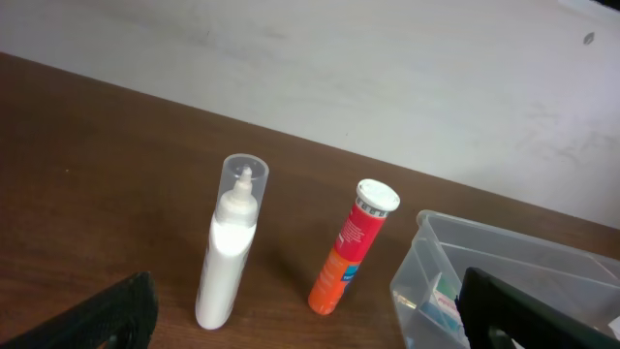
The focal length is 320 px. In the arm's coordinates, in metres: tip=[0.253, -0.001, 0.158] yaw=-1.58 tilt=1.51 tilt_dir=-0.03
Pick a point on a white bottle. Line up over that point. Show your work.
White bottle: pixel (232, 246)
Spot straight below the gripper: below the image
Gap right in the image ≈ -0.027 m
Gap up in the image ≈ 0.087 m
Image right, in the arm's axes = (cos(yaw), sin(yaw)) = (cos(-1.58), sin(-1.58)) = (-0.009, -1.000)
Image up, in the arm's axes = (-sin(yaw), cos(yaw)) = (1.000, -0.009)
Move = gap right × image right + gap up × image up = -0.027 × (-0.009, -1.000) + 0.087 × (1.000, -0.009) = (0.087, 0.026) m
New position = tip + move = (0.253, -0.001) + (0.087, 0.026) = (0.340, 0.025) m
Distance to move = √(0.087² + 0.026²) = 0.091 m
Lined up to begin with (within 0.02 m)? 0.091 ≥ 0.02, so no
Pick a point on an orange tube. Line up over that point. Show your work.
Orange tube: pixel (351, 249)
Spot straight below the gripper: below the image
Gap right in the image ≈ 0.065 m
Gap up in the image ≈ 0.130 m
Image right, in the arm's axes = (cos(yaw), sin(yaw)) = (cos(-1.58), sin(-1.58)) = (-0.009, -1.000)
Image up, in the arm's axes = (-sin(yaw), cos(yaw)) = (1.000, -0.009)
Move = gap right × image right + gap up × image up = 0.065 × (-0.009, -1.000) + 0.130 × (1.000, -0.009) = (0.129, -0.066) m
New position = tip + move = (0.253, -0.001) + (0.129, -0.066) = (0.382, -0.067) m
Distance to move = √(0.129² + (-0.066)²) = 0.145 m
Lined up to begin with (within 0.02 m)? 0.145 ≥ 0.02, so no
